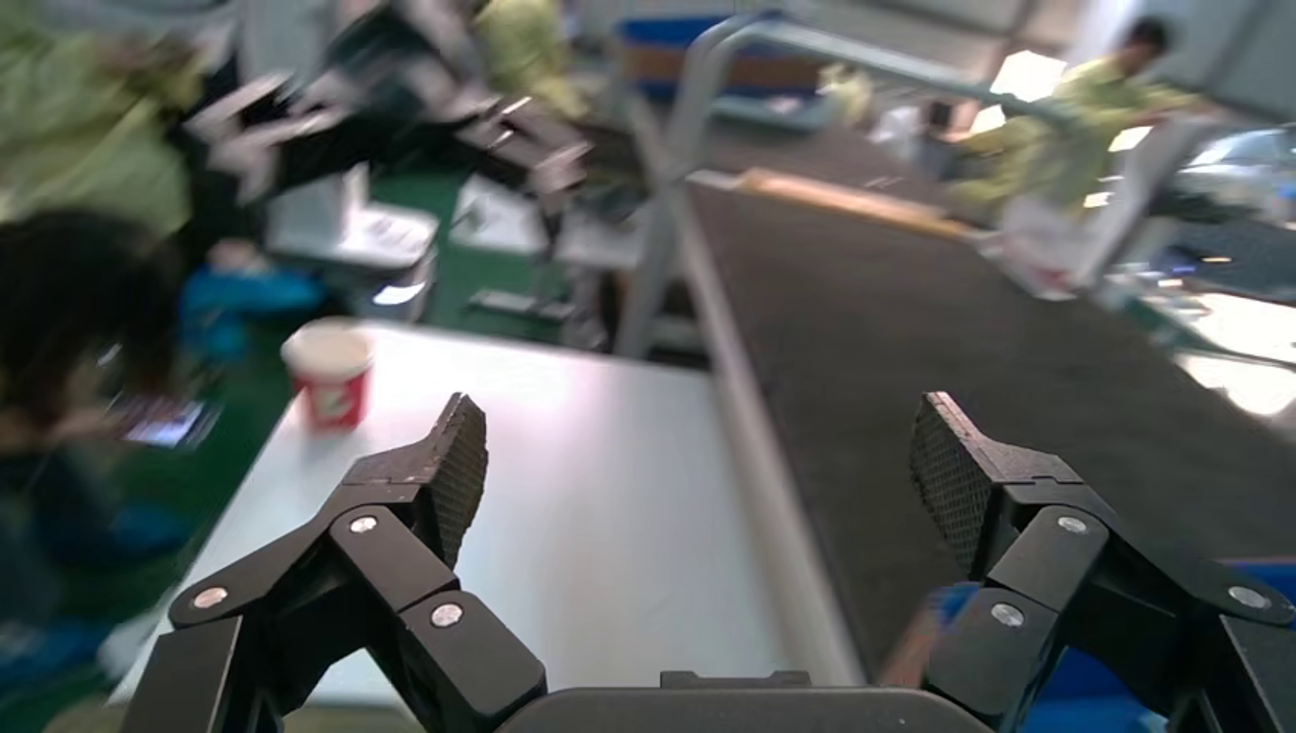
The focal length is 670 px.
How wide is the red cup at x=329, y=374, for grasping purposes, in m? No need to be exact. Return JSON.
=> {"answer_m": 0.09}
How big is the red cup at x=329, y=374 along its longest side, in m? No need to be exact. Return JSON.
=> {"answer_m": 0.14}
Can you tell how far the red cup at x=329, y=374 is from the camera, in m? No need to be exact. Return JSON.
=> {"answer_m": 0.75}
